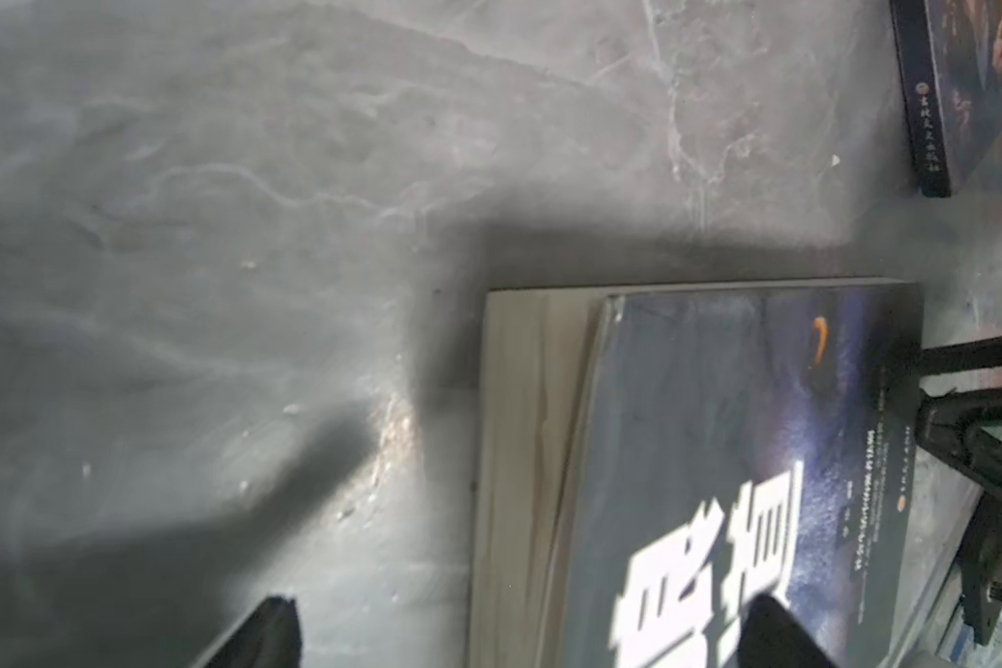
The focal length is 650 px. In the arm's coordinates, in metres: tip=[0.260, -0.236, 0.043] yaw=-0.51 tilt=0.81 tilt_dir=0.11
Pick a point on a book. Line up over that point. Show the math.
Book: at (693, 456)
Spot straight below the gripper: (394, 553)
Error right in the picture ≈ 0.052 m
Error up in the picture ≈ 0.013 m
Picture right, in the arm's axes = (cos(yaw), sin(yaw)) = (cos(-0.51), sin(-0.51)) = (0.873, -0.488)
Picture up, in the arm's axes = (-sin(yaw), cos(yaw)) = (0.488, 0.873)
Move = error right × picture right + error up × picture up = 0.052 × (0.873, -0.488) + 0.013 × (0.488, 0.873) = (0.052, -0.014) m
Goal = tip + move = (0.260, -0.236) + (0.052, -0.014) = (0.312, -0.250) m
Length of the move = √(0.052² + (-0.014)²) = 0.054 m
Lined up already (within 0.02 m)? 0.054 ≥ 0.02, so no
